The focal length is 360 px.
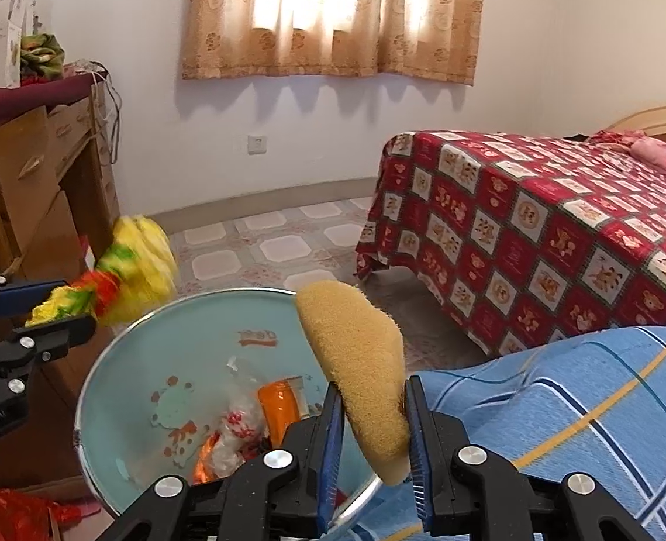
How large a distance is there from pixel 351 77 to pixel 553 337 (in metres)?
1.507

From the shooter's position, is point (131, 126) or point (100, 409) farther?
point (131, 126)

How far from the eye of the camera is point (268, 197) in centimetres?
177.1

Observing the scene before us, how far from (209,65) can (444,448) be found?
1540 millimetres

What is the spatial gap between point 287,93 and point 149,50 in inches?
26.55

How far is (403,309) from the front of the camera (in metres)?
1.202

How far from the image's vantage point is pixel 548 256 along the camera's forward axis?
609 millimetres

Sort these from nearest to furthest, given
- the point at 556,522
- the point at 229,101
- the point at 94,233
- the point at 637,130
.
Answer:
the point at 556,522, the point at 94,233, the point at 229,101, the point at 637,130

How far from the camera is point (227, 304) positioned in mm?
303

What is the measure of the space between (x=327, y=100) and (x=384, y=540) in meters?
1.770

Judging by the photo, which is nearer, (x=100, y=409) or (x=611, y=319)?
(x=100, y=409)

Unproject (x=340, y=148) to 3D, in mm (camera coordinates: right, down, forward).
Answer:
(30, -638, 1811)

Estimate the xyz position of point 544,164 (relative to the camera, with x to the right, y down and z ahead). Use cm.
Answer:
(52.6, -28.3, 77.4)

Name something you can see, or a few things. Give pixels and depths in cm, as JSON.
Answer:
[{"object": "tan sponge", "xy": [351, 338], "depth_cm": 12.7}, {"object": "blue plaid cloth", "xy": [609, 414], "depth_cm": 17.4}]

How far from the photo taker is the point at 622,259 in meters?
0.459

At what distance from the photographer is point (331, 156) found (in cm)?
181.6

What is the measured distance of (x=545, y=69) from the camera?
203.8cm

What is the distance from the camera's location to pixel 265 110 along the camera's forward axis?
1525mm
